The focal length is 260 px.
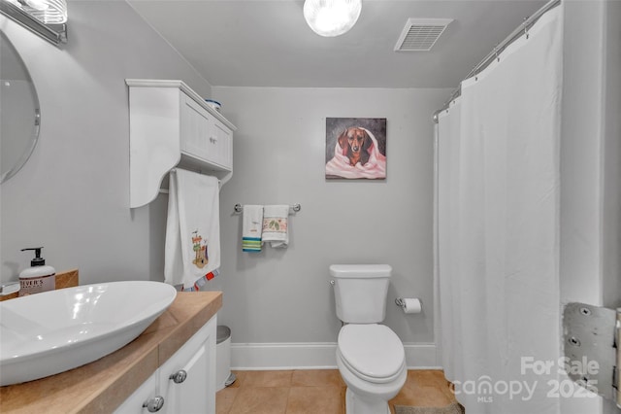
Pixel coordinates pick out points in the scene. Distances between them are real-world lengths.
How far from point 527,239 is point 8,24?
1.71m

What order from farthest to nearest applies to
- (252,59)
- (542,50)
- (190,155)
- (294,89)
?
(294,89) > (252,59) > (190,155) > (542,50)

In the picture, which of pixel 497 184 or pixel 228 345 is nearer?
pixel 497 184

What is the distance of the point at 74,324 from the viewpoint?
70cm

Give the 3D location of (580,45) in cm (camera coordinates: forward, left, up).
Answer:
(25, -26, 16)

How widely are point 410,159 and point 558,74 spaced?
1193 millimetres

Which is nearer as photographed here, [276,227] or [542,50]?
[542,50]

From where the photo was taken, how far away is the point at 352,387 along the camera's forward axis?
4.05 feet

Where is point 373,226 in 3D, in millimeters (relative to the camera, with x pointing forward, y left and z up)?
(1938, -470, -149)

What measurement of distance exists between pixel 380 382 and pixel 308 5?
1.66m

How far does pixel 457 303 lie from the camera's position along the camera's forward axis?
135 cm

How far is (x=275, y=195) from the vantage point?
1.93m

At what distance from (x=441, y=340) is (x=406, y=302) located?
298 millimetres

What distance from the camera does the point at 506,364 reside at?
0.96 meters

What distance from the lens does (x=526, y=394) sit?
888mm

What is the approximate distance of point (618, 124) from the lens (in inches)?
9.3

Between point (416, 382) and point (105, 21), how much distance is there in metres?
2.58

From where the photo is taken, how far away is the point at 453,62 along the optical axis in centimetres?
160

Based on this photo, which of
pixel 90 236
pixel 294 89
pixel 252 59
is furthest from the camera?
pixel 294 89

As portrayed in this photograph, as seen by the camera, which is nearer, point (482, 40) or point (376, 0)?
point (376, 0)

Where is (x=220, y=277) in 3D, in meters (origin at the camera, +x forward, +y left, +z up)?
(1.92, 0.67, -0.52)

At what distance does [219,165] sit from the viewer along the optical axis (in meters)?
1.58

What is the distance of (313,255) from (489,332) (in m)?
1.14
